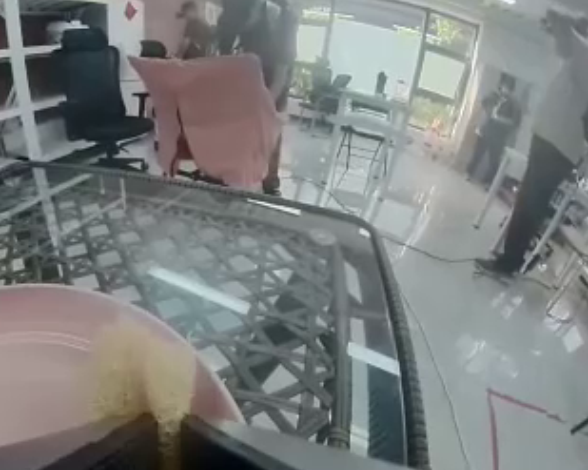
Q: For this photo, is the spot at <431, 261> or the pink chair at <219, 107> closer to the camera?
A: the pink chair at <219, 107>
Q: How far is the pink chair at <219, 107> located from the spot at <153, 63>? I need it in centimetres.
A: 32.4 centimetres
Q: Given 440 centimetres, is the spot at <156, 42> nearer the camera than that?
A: yes
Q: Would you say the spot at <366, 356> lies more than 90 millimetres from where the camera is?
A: yes
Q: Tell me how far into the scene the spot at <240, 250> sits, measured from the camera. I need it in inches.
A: 11.7 inches
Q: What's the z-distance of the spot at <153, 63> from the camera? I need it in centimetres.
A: 99.1 centimetres
